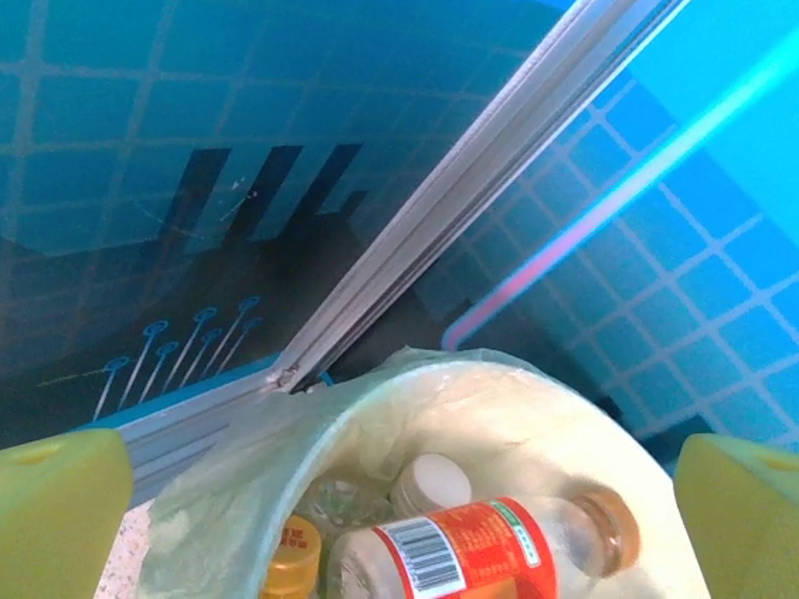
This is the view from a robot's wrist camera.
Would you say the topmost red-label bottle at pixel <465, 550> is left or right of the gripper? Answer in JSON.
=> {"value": "right"}
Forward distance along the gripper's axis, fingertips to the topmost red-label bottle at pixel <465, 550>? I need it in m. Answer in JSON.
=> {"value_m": 0.081}
